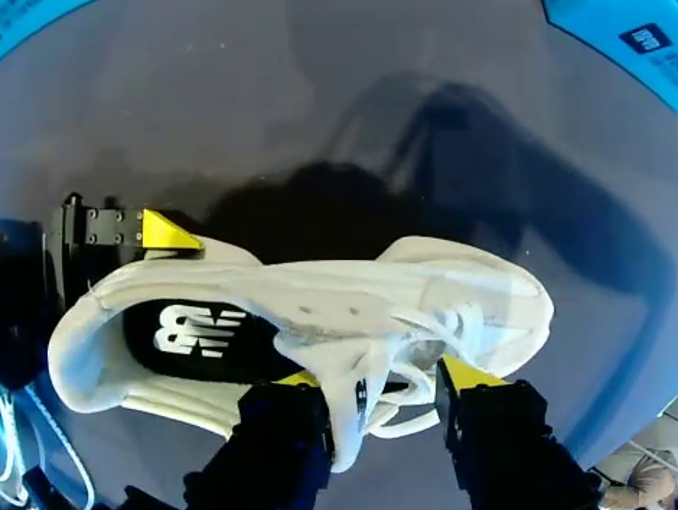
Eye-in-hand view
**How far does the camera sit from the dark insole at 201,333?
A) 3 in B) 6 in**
B

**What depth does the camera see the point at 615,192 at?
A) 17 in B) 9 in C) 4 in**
B

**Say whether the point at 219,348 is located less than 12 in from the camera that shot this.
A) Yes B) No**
A

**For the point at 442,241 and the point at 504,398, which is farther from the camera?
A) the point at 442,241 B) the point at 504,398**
A

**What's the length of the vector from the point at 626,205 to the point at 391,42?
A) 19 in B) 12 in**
B

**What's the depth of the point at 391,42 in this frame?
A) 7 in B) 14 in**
A

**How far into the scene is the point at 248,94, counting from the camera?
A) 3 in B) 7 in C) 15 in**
B

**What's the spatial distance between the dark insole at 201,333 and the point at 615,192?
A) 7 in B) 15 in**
B

